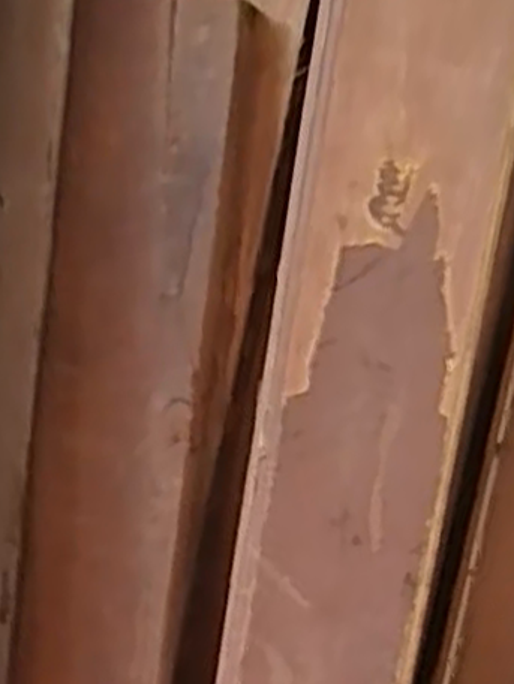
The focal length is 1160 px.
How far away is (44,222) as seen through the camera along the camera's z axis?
80.1cm

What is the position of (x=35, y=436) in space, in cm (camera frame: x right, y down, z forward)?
(-15.7, 6.8, 83.4)

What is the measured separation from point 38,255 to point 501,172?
31.7 cm

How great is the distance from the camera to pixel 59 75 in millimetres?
797

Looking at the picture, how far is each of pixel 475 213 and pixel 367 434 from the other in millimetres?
161

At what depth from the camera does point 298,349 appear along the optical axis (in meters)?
0.760

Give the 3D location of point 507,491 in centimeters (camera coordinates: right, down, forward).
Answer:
(19.5, 11.7, 88.5)

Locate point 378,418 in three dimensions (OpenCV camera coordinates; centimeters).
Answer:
(8.1, 5.1, 76.3)

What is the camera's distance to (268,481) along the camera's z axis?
30.08 inches

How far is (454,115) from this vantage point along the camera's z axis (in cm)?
74.7

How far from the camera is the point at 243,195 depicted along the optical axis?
0.816 m

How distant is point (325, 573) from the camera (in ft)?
2.515

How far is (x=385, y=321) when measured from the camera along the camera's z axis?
753 millimetres

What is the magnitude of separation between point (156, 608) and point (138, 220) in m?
0.268

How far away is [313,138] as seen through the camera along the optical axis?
0.771 m

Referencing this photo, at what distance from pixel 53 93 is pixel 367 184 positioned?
22.4 cm

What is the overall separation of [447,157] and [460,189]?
2.2 centimetres

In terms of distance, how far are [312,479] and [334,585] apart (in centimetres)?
7.4
